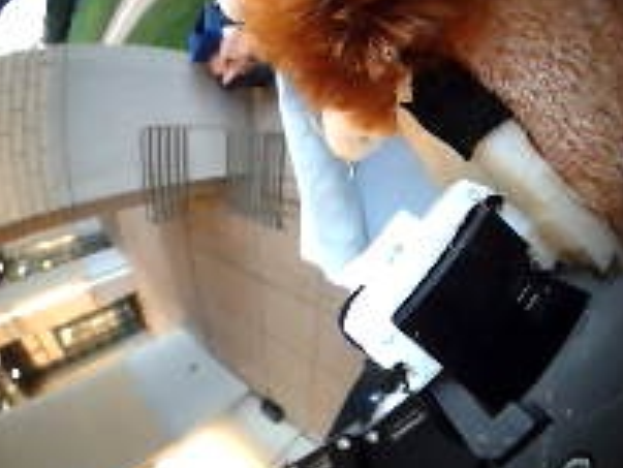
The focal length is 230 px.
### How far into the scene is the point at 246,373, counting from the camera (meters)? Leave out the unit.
2.75

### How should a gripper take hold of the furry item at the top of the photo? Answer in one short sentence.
Grip it gently so the fur isn't pulled or crushed.

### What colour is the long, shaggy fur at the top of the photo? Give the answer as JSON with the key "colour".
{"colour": "orange-brown"}

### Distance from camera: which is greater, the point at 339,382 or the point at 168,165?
point at 339,382

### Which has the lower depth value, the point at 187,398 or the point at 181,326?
point at 187,398

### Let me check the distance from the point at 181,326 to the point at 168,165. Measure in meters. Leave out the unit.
3.79

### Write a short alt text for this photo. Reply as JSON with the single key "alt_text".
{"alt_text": "A tilted, blurry indoor view with a furry item close to the camera, a black and white device, and a tiled floor."}

